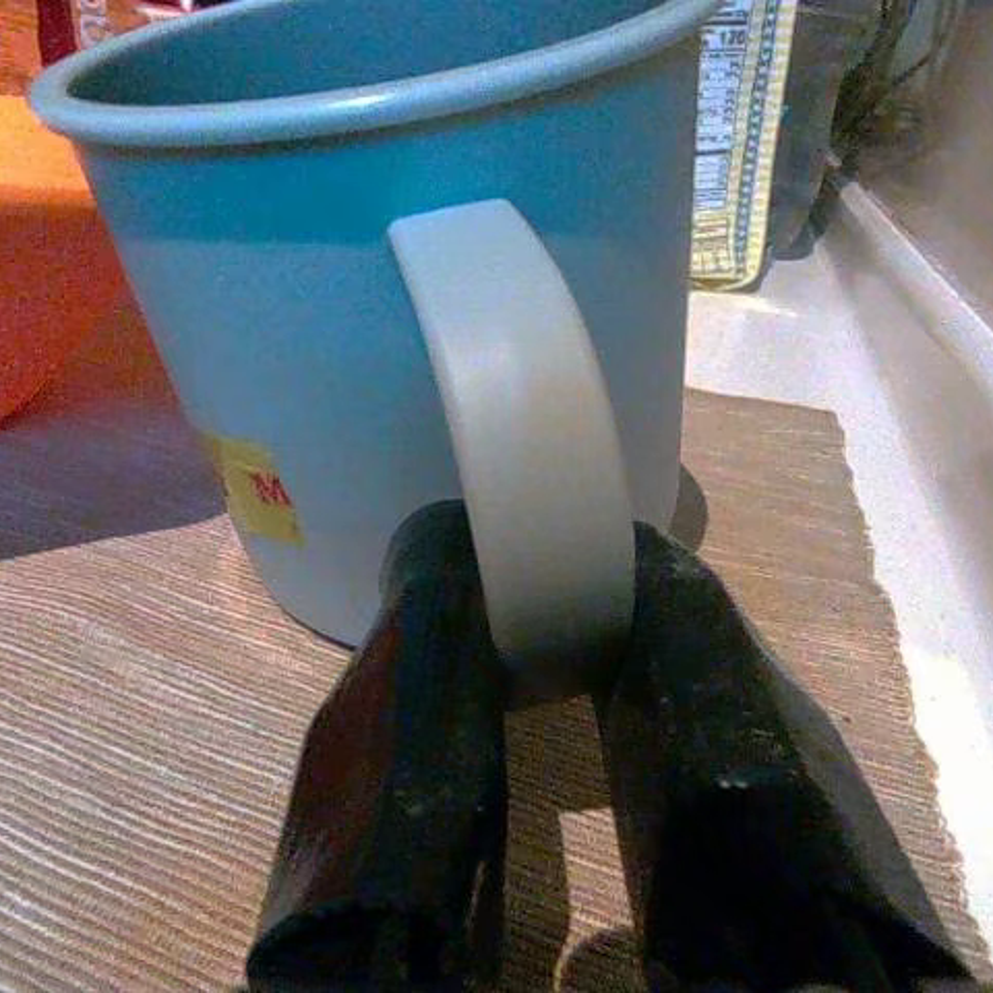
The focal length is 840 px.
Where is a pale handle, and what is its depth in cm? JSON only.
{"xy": [520, 476], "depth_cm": 6.5}
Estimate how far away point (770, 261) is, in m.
0.408
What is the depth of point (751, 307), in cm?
34.3
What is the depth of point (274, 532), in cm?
12.5
